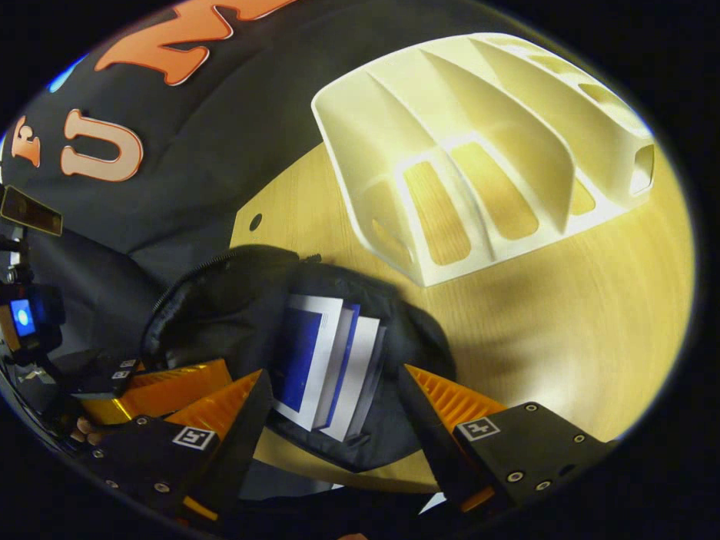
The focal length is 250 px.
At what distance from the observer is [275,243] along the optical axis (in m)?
0.46

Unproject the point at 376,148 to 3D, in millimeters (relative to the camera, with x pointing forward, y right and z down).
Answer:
(287, 27, -179)

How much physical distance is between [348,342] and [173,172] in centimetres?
63.4

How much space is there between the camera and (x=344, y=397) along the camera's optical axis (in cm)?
21.5

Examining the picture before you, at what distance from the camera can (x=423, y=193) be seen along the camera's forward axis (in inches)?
11.41

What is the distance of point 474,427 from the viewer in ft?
0.21

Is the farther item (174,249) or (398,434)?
(174,249)

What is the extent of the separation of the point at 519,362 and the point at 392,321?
12.9 cm

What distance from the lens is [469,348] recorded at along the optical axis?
19.6cm

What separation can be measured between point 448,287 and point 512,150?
0.691ft

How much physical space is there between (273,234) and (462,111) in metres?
0.43

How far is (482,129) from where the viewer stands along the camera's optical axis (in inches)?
10.09

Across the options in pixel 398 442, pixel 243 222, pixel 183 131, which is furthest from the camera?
pixel 243 222

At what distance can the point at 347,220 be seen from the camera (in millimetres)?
354

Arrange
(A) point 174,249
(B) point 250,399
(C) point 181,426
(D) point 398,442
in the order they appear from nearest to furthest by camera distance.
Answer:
(C) point 181,426 → (B) point 250,399 → (D) point 398,442 → (A) point 174,249

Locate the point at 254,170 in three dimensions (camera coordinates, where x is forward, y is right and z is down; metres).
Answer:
(0.556, -0.266, -0.299)

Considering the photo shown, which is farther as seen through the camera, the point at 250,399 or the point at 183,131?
the point at 183,131

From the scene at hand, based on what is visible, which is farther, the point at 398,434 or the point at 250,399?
the point at 398,434

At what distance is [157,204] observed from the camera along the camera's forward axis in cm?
53.3

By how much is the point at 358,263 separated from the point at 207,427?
0.876 feet

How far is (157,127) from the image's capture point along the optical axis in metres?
0.31

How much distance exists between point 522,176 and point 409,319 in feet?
0.72

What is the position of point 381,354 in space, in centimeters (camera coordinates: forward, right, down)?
(22.8, 2.3, 9.3)
